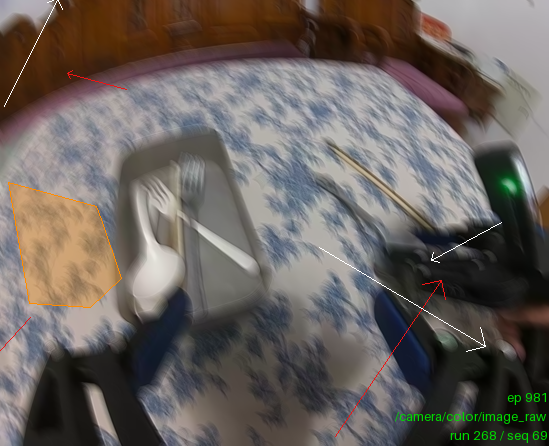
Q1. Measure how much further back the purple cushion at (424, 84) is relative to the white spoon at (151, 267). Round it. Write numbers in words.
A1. twenty-seven inches

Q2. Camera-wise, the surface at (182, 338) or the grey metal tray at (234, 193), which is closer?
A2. the surface at (182, 338)

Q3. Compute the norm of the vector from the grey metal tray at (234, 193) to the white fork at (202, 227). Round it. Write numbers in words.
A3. two inches

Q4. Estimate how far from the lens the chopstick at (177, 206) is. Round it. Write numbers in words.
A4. ten inches

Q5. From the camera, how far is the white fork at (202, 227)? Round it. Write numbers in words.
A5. ten inches

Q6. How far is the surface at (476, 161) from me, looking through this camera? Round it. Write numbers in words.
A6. four inches

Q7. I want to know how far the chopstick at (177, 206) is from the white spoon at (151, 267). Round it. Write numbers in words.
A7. three inches

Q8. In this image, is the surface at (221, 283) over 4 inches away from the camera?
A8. yes

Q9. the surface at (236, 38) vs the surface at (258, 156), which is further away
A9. the surface at (236, 38)

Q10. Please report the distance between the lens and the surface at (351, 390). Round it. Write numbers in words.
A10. seven inches

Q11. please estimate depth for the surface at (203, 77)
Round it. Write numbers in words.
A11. nineteen inches

